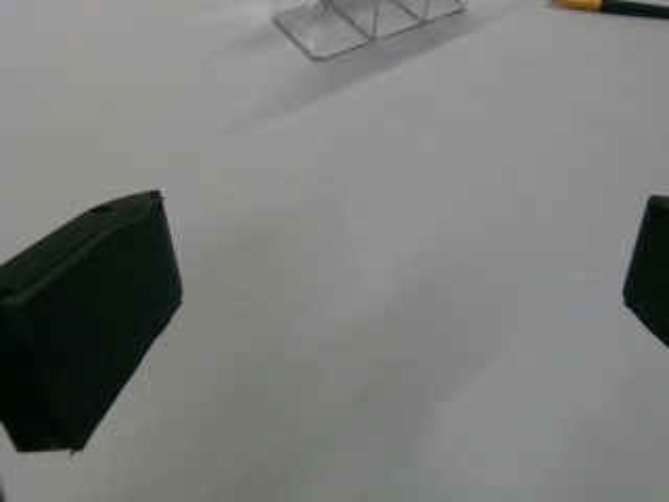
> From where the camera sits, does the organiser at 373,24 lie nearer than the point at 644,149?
no
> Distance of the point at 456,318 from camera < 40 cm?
yes
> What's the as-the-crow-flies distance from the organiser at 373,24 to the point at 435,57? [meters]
about 0.048 m
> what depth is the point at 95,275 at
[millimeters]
about 71 mm
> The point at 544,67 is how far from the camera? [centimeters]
about 27.8 cm
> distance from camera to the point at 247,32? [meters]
about 0.291 m
